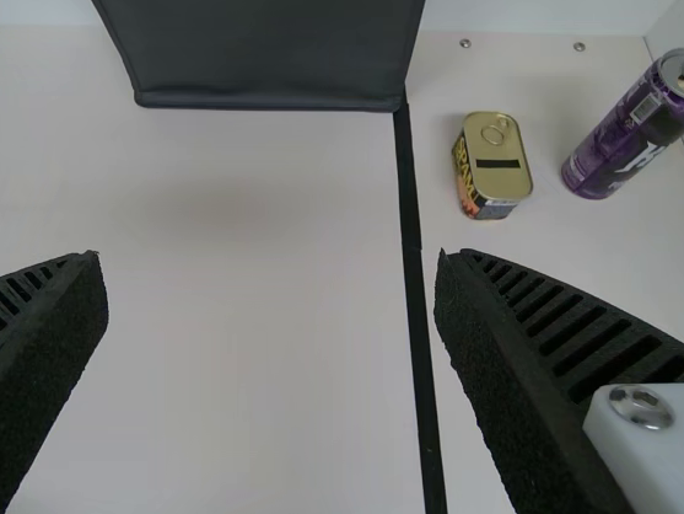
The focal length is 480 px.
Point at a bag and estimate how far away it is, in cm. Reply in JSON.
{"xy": [221, 23], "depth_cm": 44.8}
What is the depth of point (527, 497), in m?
0.071
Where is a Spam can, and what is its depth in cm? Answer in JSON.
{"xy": [491, 165], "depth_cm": 46.4}
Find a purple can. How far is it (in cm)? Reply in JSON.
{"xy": [655, 113], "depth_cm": 37.9}
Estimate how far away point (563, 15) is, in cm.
58.2
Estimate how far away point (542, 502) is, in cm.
6.6
